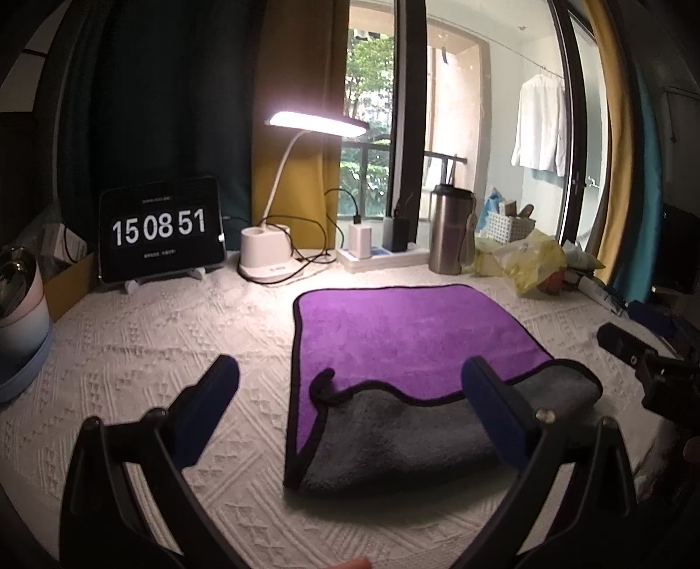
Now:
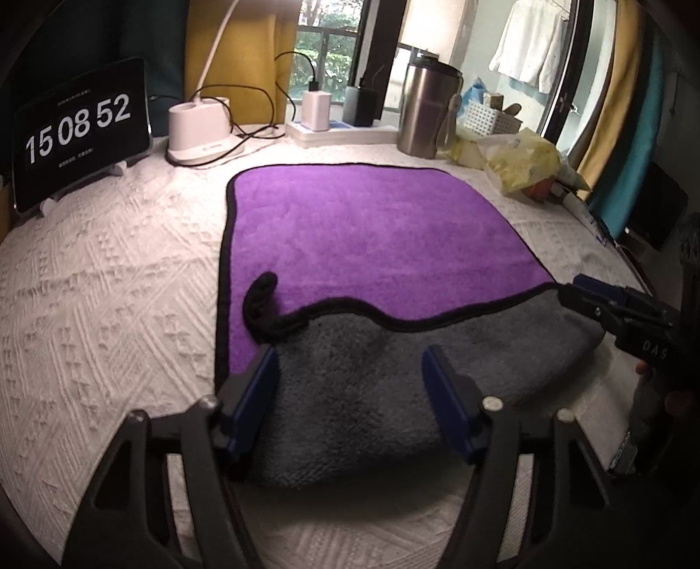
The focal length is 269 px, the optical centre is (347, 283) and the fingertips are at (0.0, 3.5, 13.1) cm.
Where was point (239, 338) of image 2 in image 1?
[306, 406]
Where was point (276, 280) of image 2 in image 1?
[333, 373]
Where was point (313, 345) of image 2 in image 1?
[354, 408]
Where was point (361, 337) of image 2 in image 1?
[385, 402]
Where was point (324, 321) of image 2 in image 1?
[362, 393]
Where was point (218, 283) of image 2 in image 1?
[291, 373]
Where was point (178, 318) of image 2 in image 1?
[261, 391]
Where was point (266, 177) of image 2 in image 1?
[323, 298]
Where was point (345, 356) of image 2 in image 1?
[374, 411]
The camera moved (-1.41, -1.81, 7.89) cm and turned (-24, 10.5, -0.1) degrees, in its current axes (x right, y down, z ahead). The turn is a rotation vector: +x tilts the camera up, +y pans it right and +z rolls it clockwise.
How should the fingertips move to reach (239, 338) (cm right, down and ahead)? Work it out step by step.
Same point in image 1: (306, 406)
Lens distortion: too large to triangulate
Depth by eye ≈ 13.4 cm
Right of the camera ≈ -5.8 cm
Down from the camera ≈ 2.9 cm
Offset = (right, down, depth) - fingertips = (-5.8, 2.9, 13.4) - (0.0, 3.5, 13.1) = (-5.8, -0.6, 0.3) cm
Between the fingers? no
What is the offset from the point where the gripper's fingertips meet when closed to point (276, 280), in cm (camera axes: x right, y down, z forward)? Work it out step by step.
Same point in image 1: (333, 373)
Lens distortion: too large to triangulate
Depth by eye ≈ 15.4 cm
Right of the camera ≈ -4.2 cm
Down from the camera ≈ -0.1 cm
Offset = (right, down, depth) - fingertips = (-4.2, -0.1, 15.4) - (0.0, 3.5, 13.1) = (-4.2, -3.6, 2.3) cm
Between the fingers? no
